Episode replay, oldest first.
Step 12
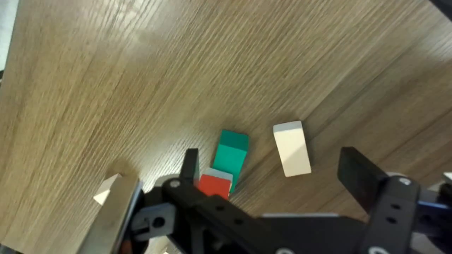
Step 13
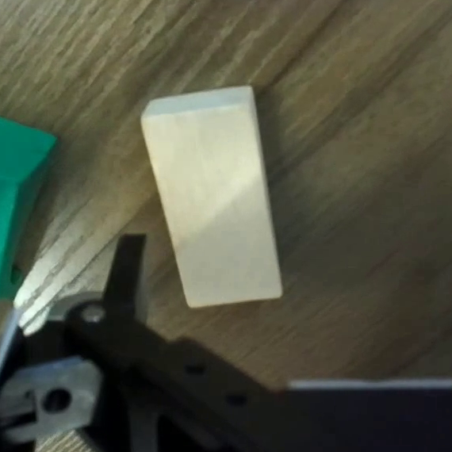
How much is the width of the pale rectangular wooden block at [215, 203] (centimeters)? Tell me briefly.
About 2.8 centimetres.

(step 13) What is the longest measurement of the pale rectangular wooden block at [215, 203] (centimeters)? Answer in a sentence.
That's around 6.1 centimetres.

